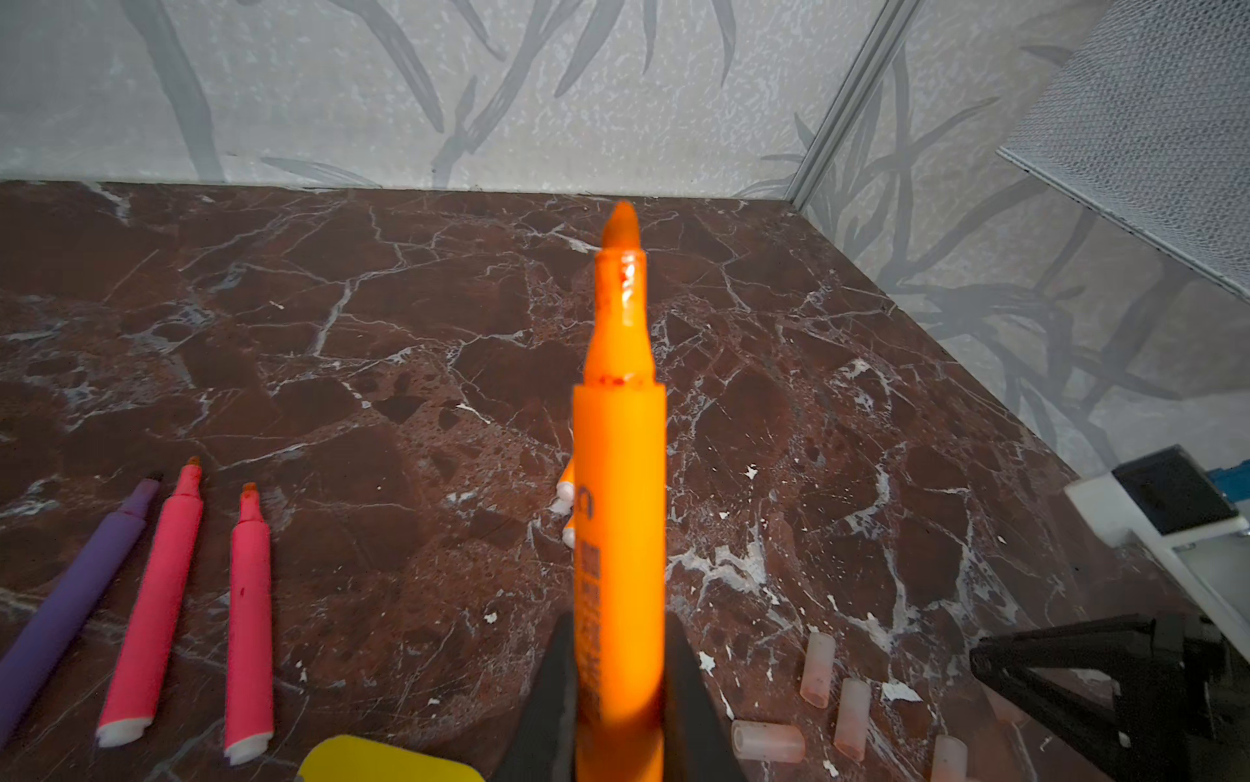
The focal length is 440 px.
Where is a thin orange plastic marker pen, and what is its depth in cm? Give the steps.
Position in the image: (618, 397)
Endpoints: (575, 491), (665, 491)
Size in pixels = 665 − 575 = 90 px
Real size ≈ 1.4 cm
Depth = focal length × real size / size in pixels = 440 × 1.4 / 90 = 6.8 cm
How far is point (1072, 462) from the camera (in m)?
0.549
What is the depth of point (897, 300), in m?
0.693
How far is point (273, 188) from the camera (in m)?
0.405
